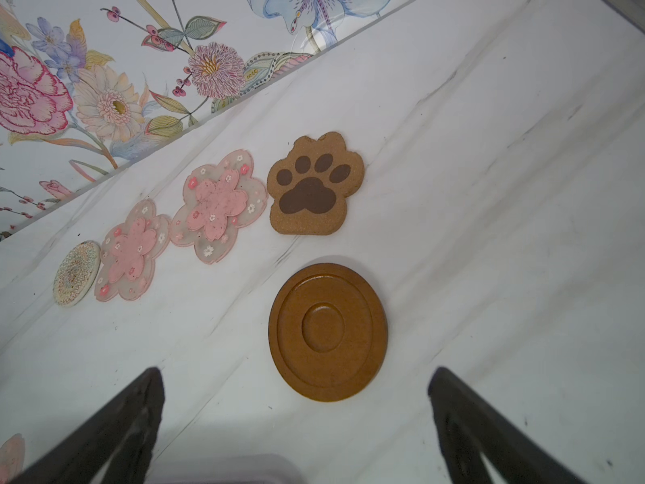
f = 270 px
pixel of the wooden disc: 327,331
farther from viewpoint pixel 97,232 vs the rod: not found
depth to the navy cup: not visible
